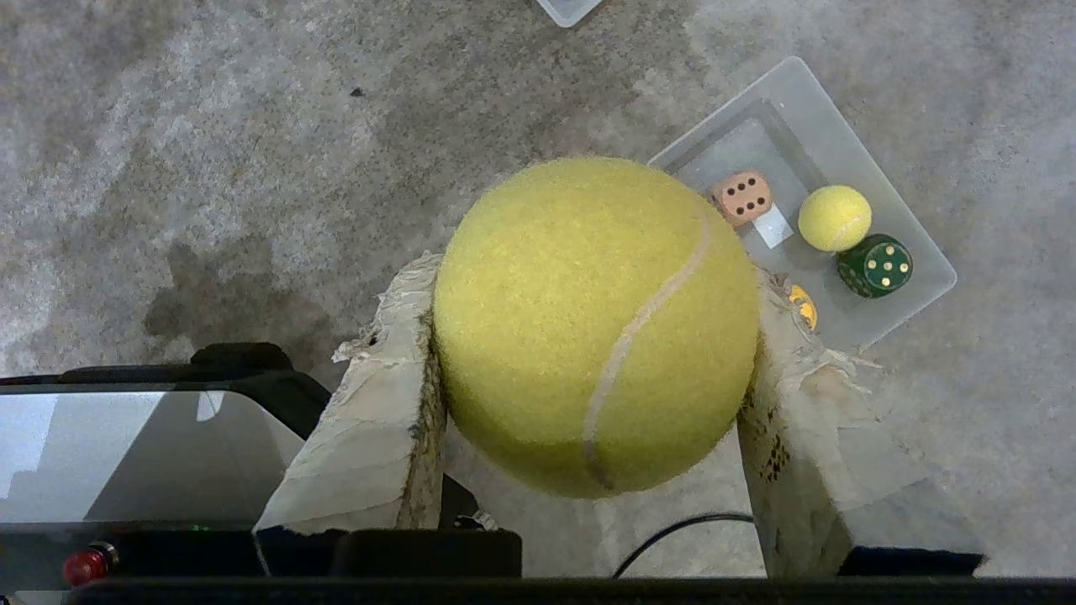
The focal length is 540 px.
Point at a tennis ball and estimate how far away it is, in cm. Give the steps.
Location: (835, 211)
Edge pixels: (834, 186), (834, 251)
Size in pixels = 251 - 186 = 65 px
True size ≈ 6.4 cm
Distance from the camera = focal length * true size / size in pixels = 540 * 6.4 / 65 = 53.2 cm
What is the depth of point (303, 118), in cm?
59.9
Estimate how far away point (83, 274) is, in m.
0.622
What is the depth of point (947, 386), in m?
0.583
